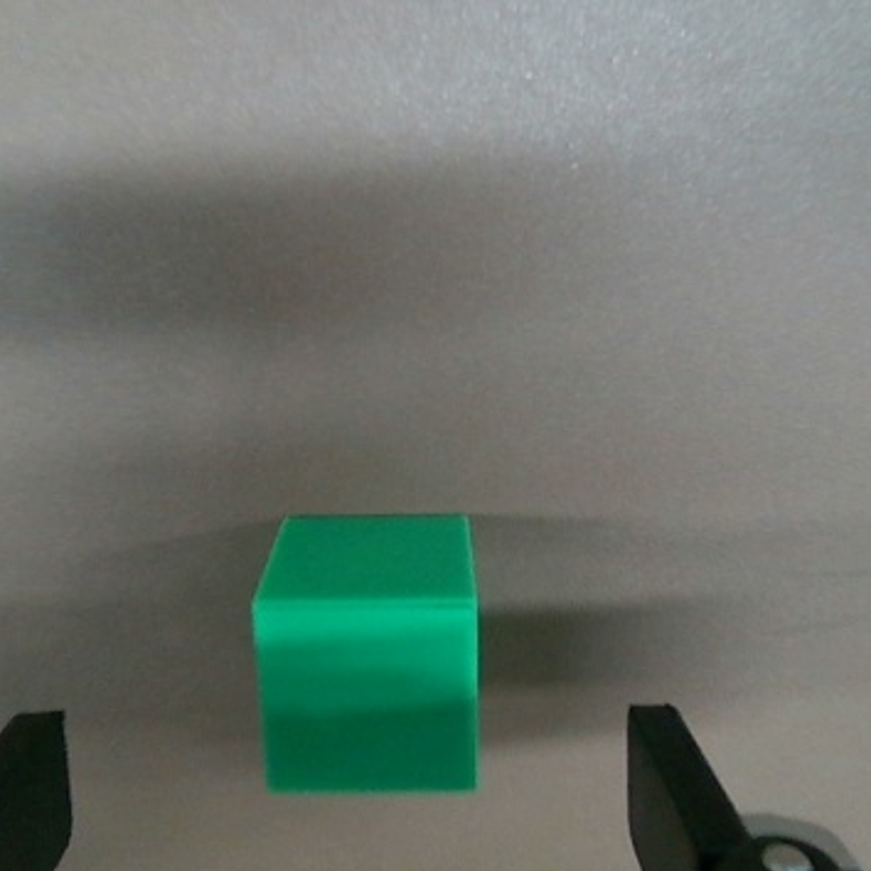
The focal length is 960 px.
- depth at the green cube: 5.9 inches
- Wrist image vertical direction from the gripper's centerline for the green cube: up
